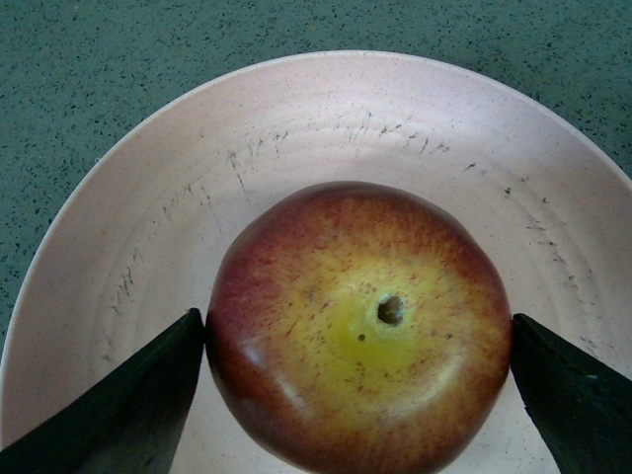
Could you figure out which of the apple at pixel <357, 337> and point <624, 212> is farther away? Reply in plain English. Of the apple at pixel <357, 337> and point <624, 212>, the more remote from the camera is point <624, 212>.
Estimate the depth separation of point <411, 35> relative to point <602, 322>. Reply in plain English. Behind point <602, 322>, at a greater camera distance, sits point <411, 35>, by 6.9 cm.
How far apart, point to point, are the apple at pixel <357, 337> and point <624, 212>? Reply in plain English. The apple at pixel <357, 337> and point <624, 212> are 12.0 cm apart.
